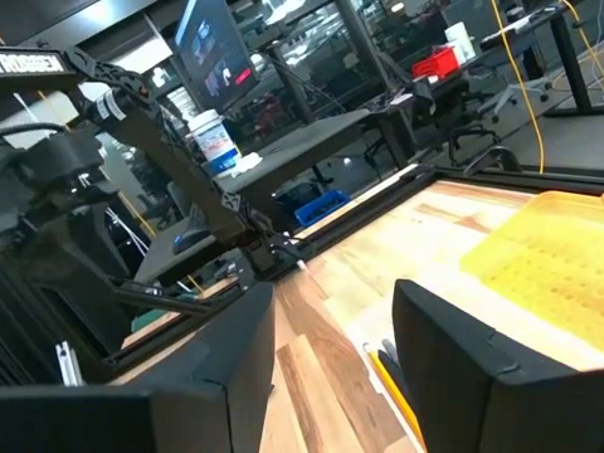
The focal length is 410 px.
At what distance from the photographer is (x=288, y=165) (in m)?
1.090

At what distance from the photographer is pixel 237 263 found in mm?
816

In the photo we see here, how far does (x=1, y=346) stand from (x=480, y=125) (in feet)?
13.062

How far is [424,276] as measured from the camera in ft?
1.687

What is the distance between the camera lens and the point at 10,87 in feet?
1.341

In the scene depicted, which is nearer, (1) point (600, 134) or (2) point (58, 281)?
(2) point (58, 281)

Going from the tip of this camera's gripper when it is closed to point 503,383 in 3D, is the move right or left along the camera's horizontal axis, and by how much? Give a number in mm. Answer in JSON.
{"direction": "right", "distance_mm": 20}

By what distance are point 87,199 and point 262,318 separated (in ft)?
1.256

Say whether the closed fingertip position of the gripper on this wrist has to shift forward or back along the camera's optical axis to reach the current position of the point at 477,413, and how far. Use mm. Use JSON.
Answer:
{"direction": "back", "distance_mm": 45}

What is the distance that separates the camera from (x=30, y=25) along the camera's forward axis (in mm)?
2997

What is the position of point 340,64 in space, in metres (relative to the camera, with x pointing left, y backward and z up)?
(-0.349, -3.716, 1.474)

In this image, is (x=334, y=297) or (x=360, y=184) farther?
(x=360, y=184)

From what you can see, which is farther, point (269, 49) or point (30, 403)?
point (269, 49)

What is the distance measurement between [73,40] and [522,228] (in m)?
3.614

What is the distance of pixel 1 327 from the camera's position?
2483 mm

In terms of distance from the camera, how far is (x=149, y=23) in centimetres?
326.9

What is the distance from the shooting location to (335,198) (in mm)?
3469

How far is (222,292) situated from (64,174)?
461mm

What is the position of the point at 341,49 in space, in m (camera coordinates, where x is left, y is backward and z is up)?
(-0.359, -3.693, 1.603)

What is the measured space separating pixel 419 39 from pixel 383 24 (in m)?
0.341

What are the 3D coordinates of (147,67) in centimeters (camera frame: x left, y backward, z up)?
(127.7, -333.3, 131.9)

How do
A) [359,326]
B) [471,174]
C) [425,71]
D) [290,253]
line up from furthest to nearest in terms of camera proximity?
1. [425,71]
2. [290,253]
3. [471,174]
4. [359,326]

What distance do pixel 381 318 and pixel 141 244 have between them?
3.342 meters

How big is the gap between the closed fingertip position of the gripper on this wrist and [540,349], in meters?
0.280

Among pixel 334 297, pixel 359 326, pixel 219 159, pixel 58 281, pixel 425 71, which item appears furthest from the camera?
pixel 425 71

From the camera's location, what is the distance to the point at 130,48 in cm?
326.3

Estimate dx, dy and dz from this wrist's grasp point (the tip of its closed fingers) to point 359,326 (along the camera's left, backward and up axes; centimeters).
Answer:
(-5.9, -37.2, -9.9)
